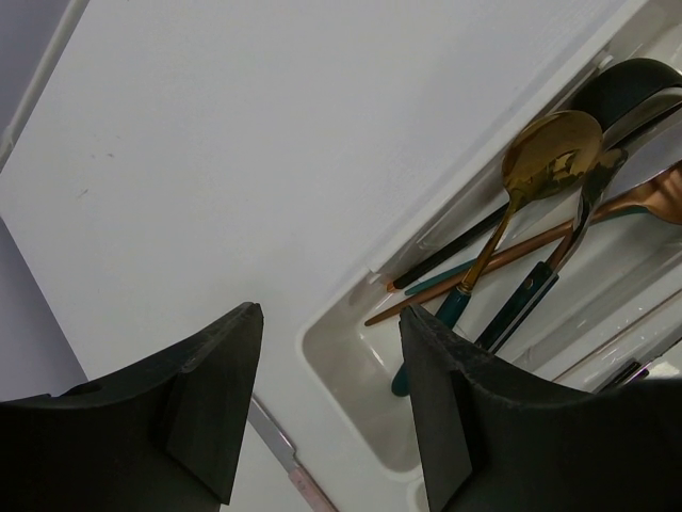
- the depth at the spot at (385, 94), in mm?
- 274 mm
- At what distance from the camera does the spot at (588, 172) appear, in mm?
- 186 mm
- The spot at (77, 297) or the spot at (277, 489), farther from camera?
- the spot at (77, 297)
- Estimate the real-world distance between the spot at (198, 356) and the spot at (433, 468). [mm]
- 60 mm
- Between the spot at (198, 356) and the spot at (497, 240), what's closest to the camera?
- the spot at (198, 356)
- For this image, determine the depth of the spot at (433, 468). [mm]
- 96 mm
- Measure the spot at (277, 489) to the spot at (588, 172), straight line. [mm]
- 299 mm
